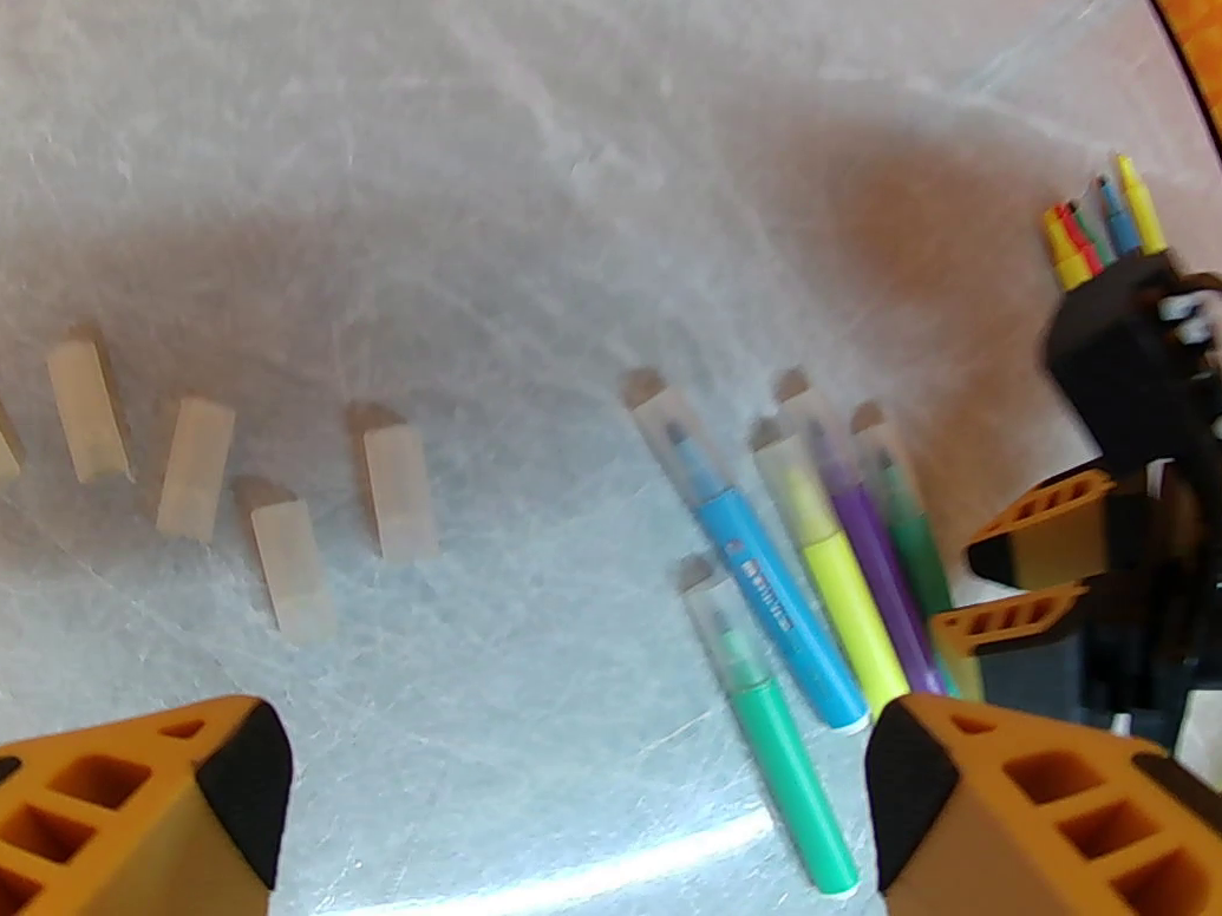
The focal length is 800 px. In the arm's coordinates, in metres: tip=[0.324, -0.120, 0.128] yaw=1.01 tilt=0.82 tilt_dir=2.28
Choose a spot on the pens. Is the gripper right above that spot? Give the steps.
Pens: pixel (752, 570)
Spot straight below the gripper: (384, 640)
Offset right in the image ≈ 0.108 m
Offset up in the image ≈ 0.017 m
Image right, in the arm's axes = (cos(yaw), sin(yaw)) = (cos(1.01), sin(1.01)) = (0.532, 0.847)
Image up, in the arm's axes = (-sin(yaw), cos(yaw)) = (-0.847, 0.532)
Move = offset right * image right + offset up * image up = 0.108 * (0.532, 0.847) + 0.017 * (-0.847, 0.532) = (0.043, 0.101) m
Goal = tip + move = (0.324, -0.120) + (0.043, 0.101) = (0.367, -0.019) m
Distance to move = sqrt(0.043^2 + 0.101^2) = 0.110 m
Lined up (within 0.02 m)? 0.110 >= 0.02, so no
